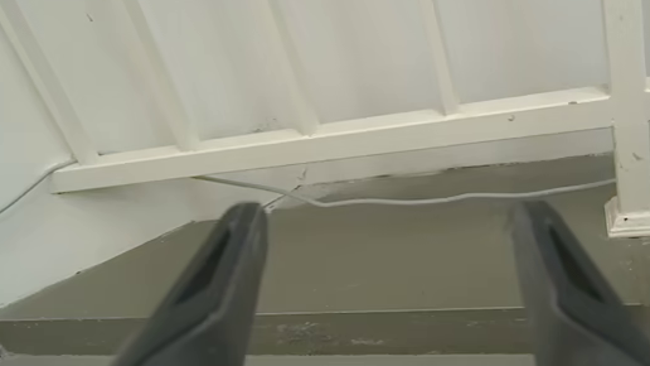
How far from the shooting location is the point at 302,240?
3.096 feet

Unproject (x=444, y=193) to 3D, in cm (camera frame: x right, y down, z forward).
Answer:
(18.3, 1.7, 93.8)

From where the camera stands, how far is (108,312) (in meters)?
0.94

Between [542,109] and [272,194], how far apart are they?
548mm

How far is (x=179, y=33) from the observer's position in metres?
1.06

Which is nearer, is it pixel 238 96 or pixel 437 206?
pixel 437 206

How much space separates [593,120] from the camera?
674mm

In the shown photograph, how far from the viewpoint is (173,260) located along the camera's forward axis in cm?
101.6

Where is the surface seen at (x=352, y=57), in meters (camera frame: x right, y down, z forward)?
(0.045, -0.203, 0.997)

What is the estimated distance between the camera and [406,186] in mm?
1005

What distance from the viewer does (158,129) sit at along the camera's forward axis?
1.04 meters

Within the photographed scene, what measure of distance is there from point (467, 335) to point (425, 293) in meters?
0.07

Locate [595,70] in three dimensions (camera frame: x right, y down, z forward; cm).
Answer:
(40.2, -16.7, 89.1)

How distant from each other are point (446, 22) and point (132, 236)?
635 millimetres

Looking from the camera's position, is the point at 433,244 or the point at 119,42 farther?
the point at 119,42

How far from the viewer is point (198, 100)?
1117mm

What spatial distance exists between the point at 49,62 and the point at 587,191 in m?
0.78

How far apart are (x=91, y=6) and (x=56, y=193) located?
0.30m

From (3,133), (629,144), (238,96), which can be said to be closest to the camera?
(629,144)

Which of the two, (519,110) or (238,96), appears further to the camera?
(238,96)

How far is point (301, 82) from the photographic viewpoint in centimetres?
79.3

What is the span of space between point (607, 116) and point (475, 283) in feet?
0.81

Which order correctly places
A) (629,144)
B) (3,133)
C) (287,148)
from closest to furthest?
(629,144)
(287,148)
(3,133)
